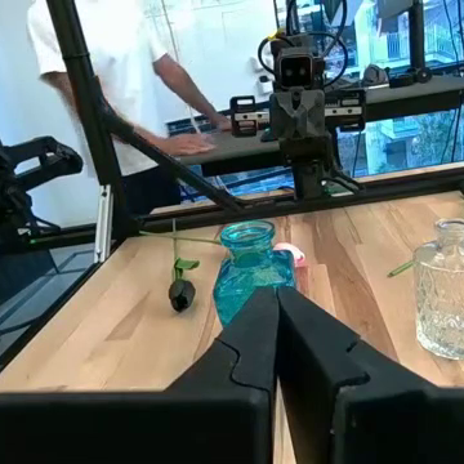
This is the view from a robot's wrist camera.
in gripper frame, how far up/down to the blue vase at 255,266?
down by 8.8 cm
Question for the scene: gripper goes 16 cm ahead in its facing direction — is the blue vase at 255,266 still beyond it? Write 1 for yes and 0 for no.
1
